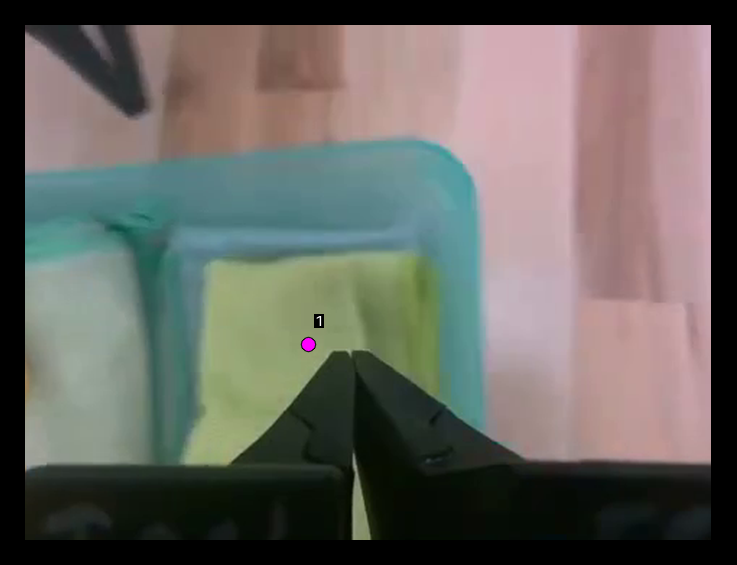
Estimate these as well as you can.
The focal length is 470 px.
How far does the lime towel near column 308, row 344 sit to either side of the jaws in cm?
0.8 left
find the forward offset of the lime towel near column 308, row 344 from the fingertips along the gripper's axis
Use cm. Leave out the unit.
5.1
